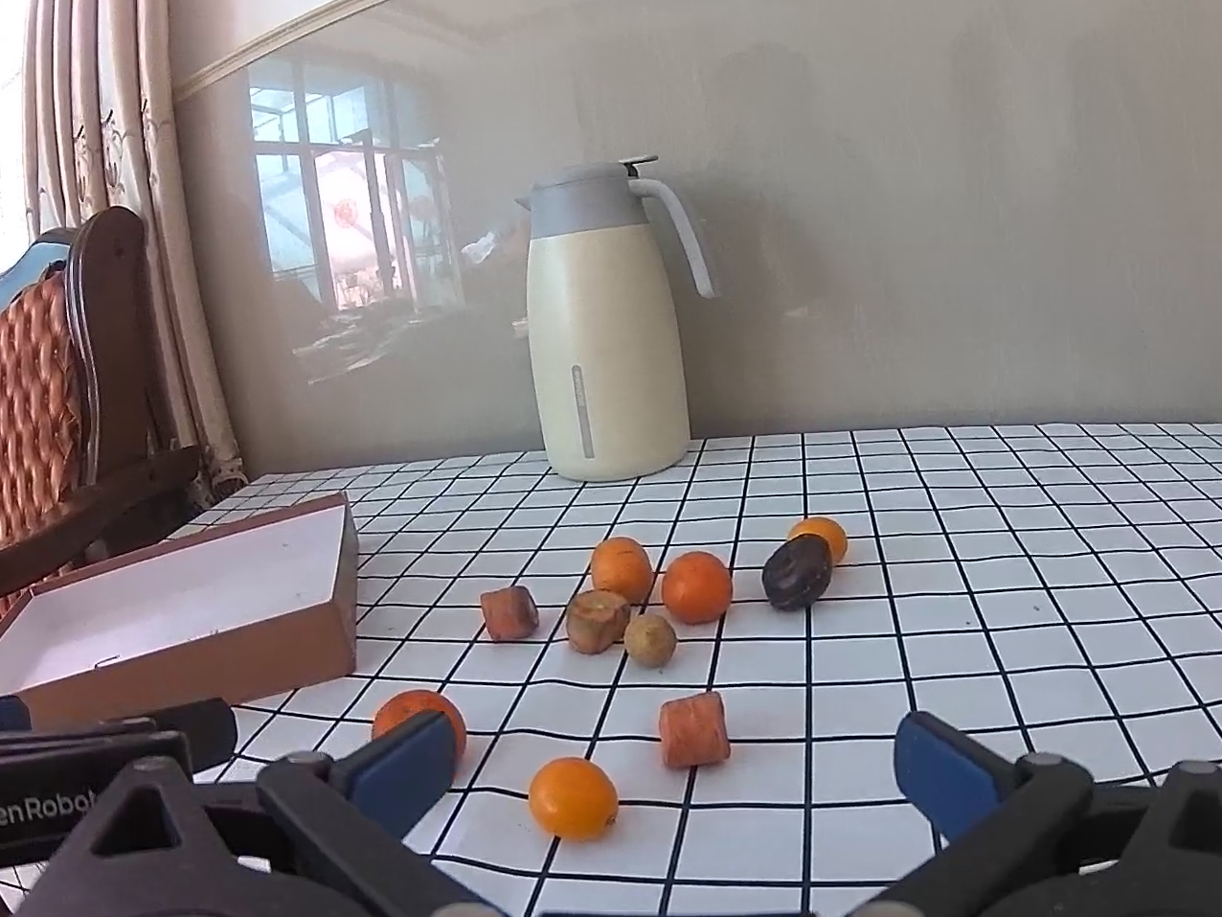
Question: Sweeping your eyes across this photo in one direction, from which side, right or left, should you start so that the small orange at pixel (x=572, y=795) is seen before the dark wrinkled fruit at pixel (x=795, y=575)? Answer in JSON.
Answer: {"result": "left"}

Question: For a person standing where the camera is and facing the same way, which hand, left or right, is nearer to the dark wrinkled fruit at pixel (x=795, y=575)? Answer in JSON.
Answer: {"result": "right"}

Question: With only the camera's flash as light, would the small orange at pixel (x=572, y=795) receive more flash light than the dark wrinkled fruit at pixel (x=795, y=575)? Answer in JSON.
Answer: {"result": "yes"}

